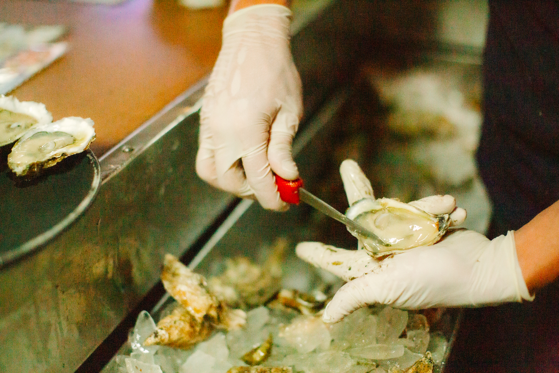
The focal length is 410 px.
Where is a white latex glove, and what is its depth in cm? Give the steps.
Position in the image: (420, 266)
Edge pixels: (297, 254), (520, 272)
Apparent span = √((520 − 297)² + (272 − 254)²) = 224 px
True span ≈ 16.8 cm
Distance from the camera = focal length × true span ÷ apparent span = 410 × 16.8 ÷ 224 = 30.8 cm
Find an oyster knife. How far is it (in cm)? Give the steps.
Position in the image: (308, 198)
Edge pixels: (275, 180), (385, 244)
Apparent span = √((385 − 275)² + (244 − 180)²) = 127 px
True span ≈ 11.2 cm
Distance from the camera = focal length × true span ÷ apparent span = 410 × 11.2 ÷ 127 = 36.2 cm
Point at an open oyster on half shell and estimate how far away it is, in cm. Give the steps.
Position in the image: (396, 215)
Edge pixels: (347, 199), (446, 231)
Apparent span = √((446 − 347)² + (231 − 199)²) = 104 px
True span ≈ 8.5 cm
Distance from the camera = focal length × true span ÷ apparent span = 410 × 8.5 ÷ 104 = 33.5 cm
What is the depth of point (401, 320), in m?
0.344
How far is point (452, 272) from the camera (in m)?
0.304
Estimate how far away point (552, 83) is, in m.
0.406
